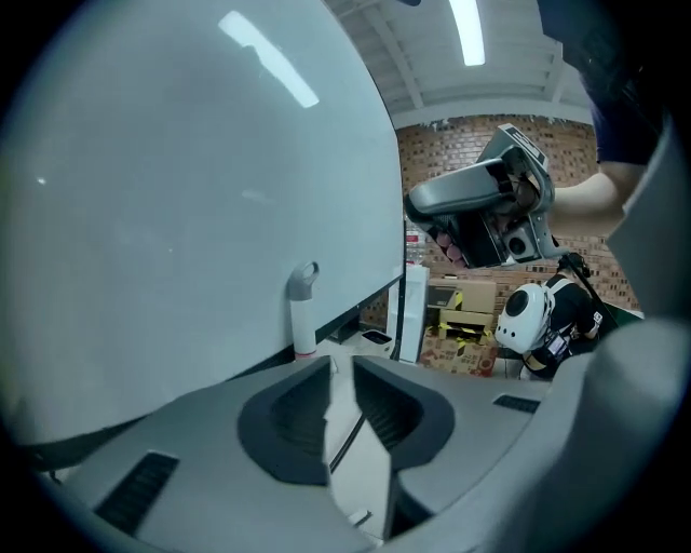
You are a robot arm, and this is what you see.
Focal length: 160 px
**Find the depth of the surface at column 468, row 291. (Unit: millimeters)**
Around 1014 mm.

**Tell me how far into the scene the surface at column 316, row 139 sits, measured from the camera. (Unit: millimeters)**
183 mm, roughly.

**What's the camera depth reading for the surface at column 302, row 164 (millimeters)?**
Maybe 166 mm.

